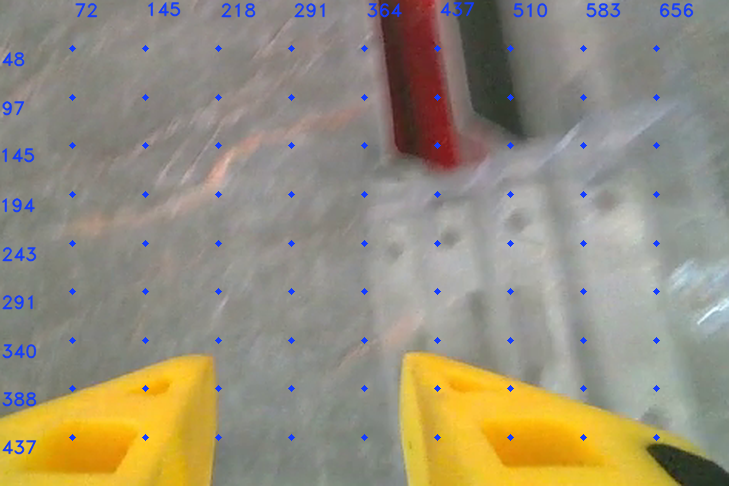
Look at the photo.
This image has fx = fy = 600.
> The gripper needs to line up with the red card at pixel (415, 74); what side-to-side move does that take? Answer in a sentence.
I'd say 4.1 cm to the right.
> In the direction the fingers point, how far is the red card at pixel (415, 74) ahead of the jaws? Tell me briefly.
14.9 cm ahead.
